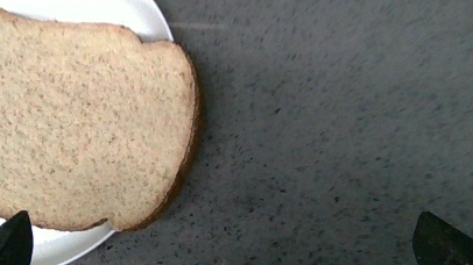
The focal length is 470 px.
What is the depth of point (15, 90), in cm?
24.5
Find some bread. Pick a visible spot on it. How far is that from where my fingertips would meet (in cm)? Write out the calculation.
Where the fingertips would meet: pixel (212, 224), depth: about 10.0 cm
Bread: pixel (71, 121), depth: about 23.2 cm
Ahead = object depth - fingertip depth = 23.2 - 10.0 = 13.2 cm
Right of the fingertips: about -6.0 cm
Down from the fingertips: about -2.2 cm
Total distance = sqrt(ahead^2 + right^2 + down^2) = sqrt(13.2^2 + (-6.0)^2 + (-2.2)^2) = 14.7 cm
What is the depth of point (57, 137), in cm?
23.2
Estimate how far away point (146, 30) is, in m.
0.25
